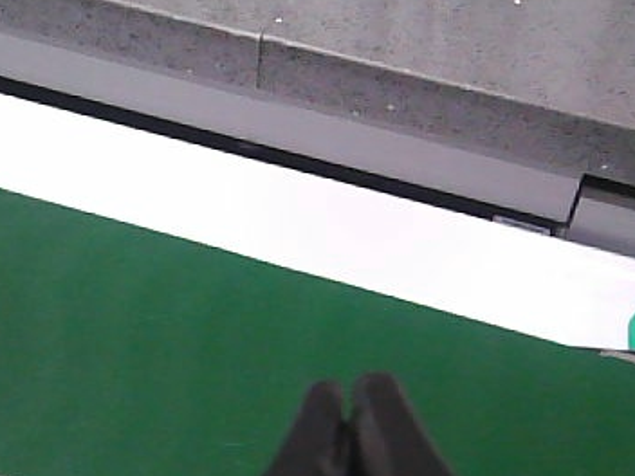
[request] Estimate the camera's range to the spot at pixel x=415, y=343.
a. 39.5 inches
b. 63.3 inches
c. 15.4 inches
d. 24.7 inches
[reply] c
[request] How far into the scene is the spot at pixel x=226, y=312, counting from the camera?
a. 15.5 inches
b. 148.6 inches
c. 70.0 inches
d. 32.9 inches
[reply] a
[request] distance camera the spot at pixel x=89, y=273
a. 7.3 inches
b. 15.9 inches
c. 34.7 inches
[reply] b
[request] Work out how far the spot at pixel x=408, y=437 is from the camera's viewpoint.
a. 0.7 inches
b. 1.3 inches
c. 3.7 inches
d. 2.2 inches
[reply] c
[request] What's the depth to the spot at pixel x=305, y=155?
a. 99.8 inches
b. 49.0 inches
c. 203.1 inches
d. 24.1 inches
[reply] d
[request] So how far away from us is the spot at pixel x=27, y=356 in this picture?
a. 14.2 inches
b. 34.4 inches
c. 22.1 inches
[reply] a
[request] The spot at pixel x=588, y=309 — depth?
a. 11.6 inches
b. 21.1 inches
c. 6.4 inches
[reply] b
